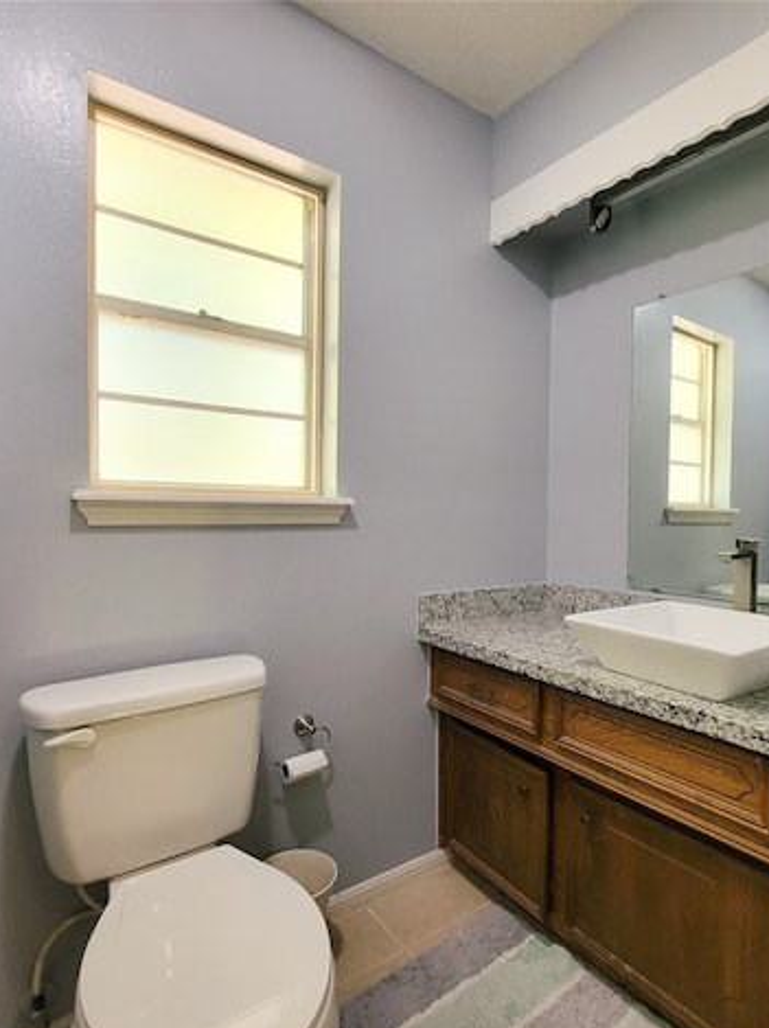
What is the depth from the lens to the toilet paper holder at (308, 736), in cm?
161.1
